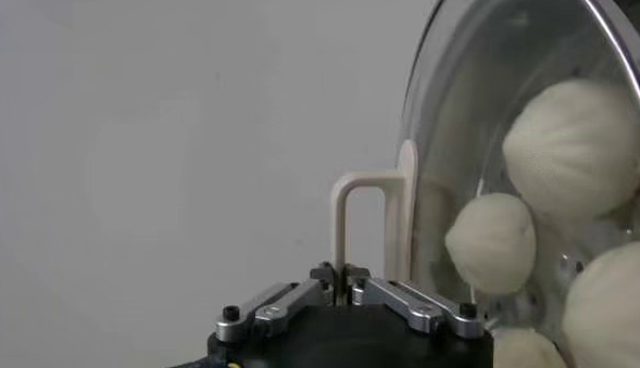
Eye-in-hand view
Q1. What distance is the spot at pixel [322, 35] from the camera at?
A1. approximately 49.3 centimetres

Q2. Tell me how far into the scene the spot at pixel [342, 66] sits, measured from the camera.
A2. approximately 49.8 centimetres

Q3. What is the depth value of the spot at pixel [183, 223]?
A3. approximately 51.5 centimetres

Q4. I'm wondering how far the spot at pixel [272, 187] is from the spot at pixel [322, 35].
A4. approximately 22.2 centimetres

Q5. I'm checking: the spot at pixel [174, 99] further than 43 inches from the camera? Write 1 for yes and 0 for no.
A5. 0

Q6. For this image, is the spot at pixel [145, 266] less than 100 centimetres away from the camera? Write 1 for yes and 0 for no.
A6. 1

